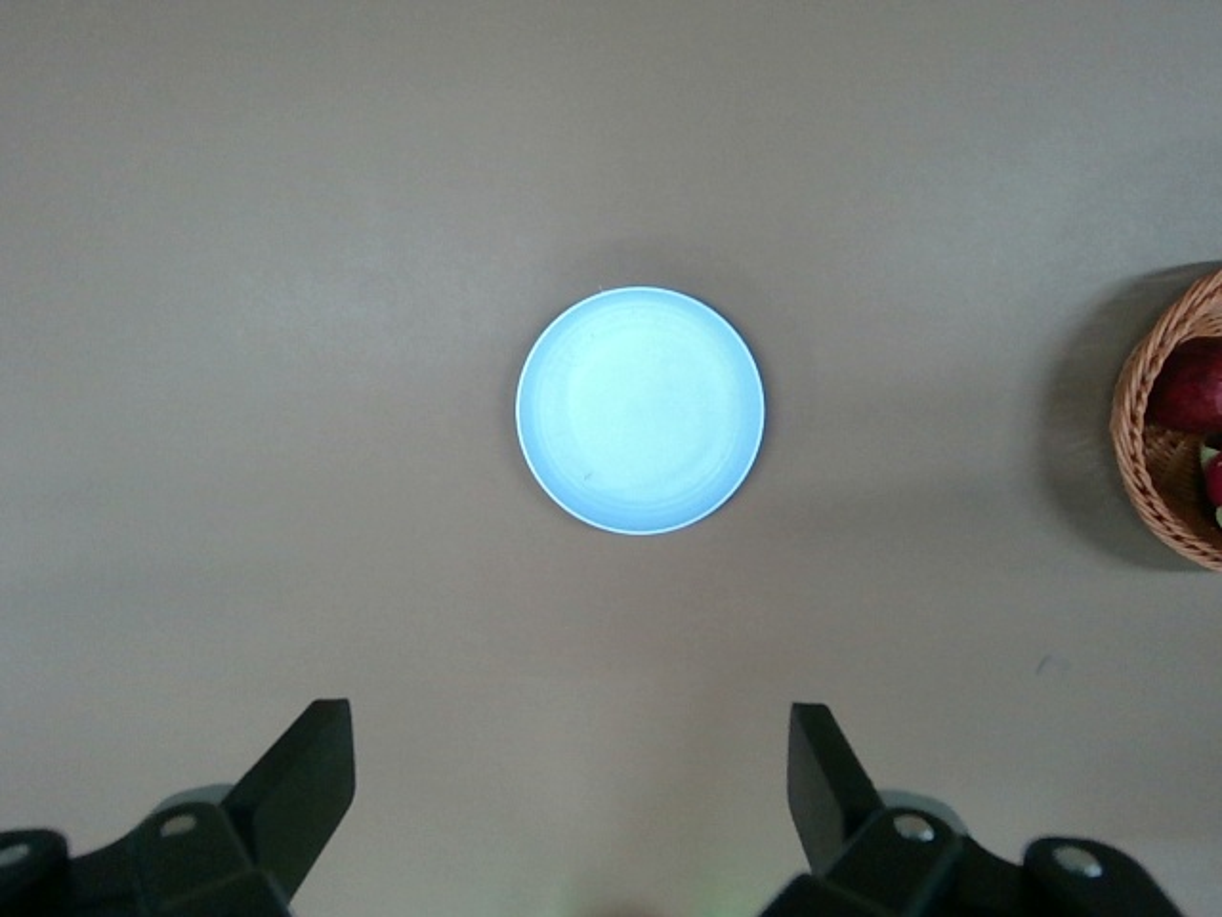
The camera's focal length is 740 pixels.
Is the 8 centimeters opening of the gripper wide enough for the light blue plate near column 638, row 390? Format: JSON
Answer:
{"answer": false}
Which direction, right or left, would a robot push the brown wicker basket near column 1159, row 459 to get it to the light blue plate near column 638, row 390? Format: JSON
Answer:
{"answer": "left"}
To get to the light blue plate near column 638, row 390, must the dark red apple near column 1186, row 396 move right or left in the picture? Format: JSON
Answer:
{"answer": "left"}
